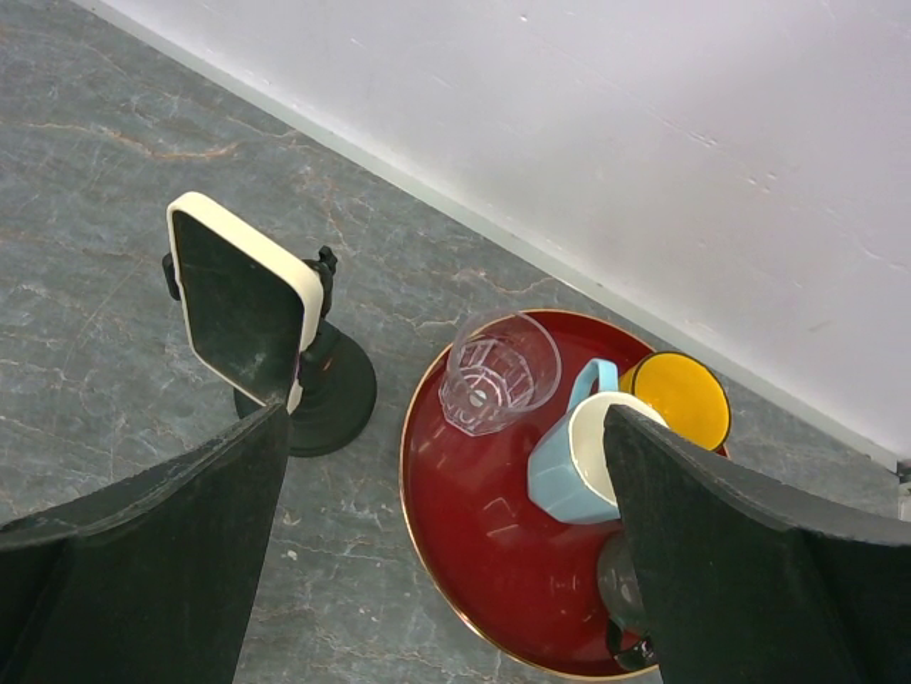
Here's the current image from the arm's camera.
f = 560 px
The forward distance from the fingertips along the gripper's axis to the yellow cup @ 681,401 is 19cm.
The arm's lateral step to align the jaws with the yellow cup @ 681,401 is 20cm to the right.
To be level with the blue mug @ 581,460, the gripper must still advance 11cm.
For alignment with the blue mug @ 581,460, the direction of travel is right.
